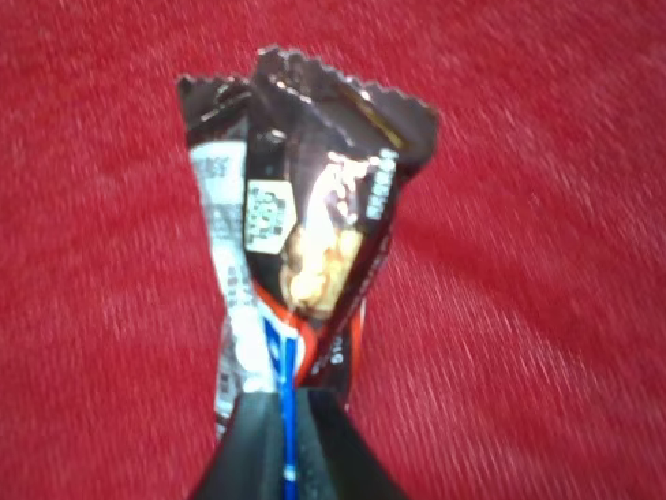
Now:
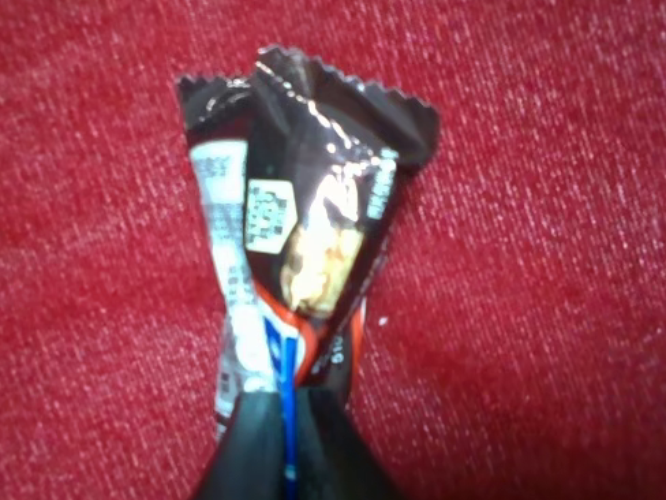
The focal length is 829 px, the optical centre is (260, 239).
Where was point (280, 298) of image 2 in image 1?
moved
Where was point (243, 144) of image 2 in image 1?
moved
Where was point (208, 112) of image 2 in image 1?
moved
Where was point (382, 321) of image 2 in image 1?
hidden
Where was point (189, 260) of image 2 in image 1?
hidden
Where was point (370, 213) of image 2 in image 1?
moved
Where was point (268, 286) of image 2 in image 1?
moved
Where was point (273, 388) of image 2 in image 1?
moved
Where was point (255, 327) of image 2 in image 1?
moved
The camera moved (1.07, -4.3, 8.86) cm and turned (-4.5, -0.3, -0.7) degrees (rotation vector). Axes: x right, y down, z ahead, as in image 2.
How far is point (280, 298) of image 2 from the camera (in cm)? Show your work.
In image 1: it moved, so can't triangulate
Depth: about 11.6 cm
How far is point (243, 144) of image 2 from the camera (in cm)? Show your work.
In image 1: it moved, so can't triangulate
Depth: about 12.1 cm
